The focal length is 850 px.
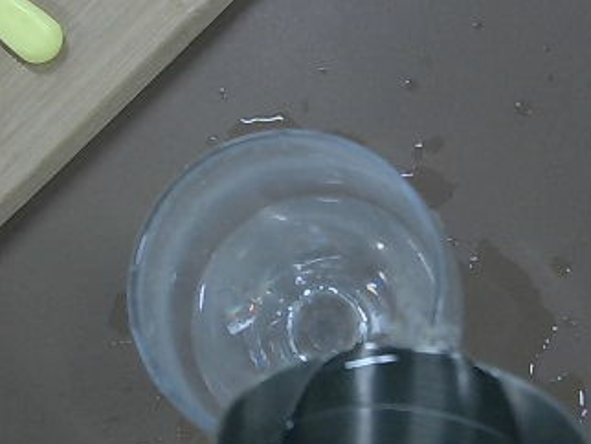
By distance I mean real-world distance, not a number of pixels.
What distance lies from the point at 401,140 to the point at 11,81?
0.574 ft

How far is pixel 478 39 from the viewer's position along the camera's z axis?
37.8cm

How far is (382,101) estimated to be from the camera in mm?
377

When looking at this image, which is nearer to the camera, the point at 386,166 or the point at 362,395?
the point at 362,395

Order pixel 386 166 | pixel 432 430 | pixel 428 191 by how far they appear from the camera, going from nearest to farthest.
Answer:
pixel 432 430 < pixel 386 166 < pixel 428 191

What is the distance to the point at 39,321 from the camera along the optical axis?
0.37 m

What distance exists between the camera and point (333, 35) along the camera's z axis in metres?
0.39

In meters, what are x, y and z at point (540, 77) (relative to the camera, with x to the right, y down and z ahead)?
(0.107, -0.063, 0.371)

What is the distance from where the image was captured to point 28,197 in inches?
15.00

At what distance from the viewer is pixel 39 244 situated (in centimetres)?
38.1

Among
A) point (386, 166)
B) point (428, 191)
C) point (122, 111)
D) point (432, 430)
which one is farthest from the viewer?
point (122, 111)

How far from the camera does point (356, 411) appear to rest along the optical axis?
0.532 ft

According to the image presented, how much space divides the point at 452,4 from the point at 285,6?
3.00 inches

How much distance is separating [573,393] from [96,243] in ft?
0.69

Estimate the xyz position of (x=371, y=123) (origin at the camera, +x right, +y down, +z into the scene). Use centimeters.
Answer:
(3.4, -4.3, 37.6)

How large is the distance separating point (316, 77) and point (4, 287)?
0.545ft

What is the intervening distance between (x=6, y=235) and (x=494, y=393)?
0.922 feet

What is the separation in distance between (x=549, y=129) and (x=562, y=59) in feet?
0.11

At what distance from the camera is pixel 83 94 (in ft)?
1.24

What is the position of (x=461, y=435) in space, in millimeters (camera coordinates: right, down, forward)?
(31, 40, 159)

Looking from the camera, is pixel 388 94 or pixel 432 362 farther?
pixel 388 94

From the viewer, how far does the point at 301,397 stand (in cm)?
16.2

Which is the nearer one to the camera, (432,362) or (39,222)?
(432,362)
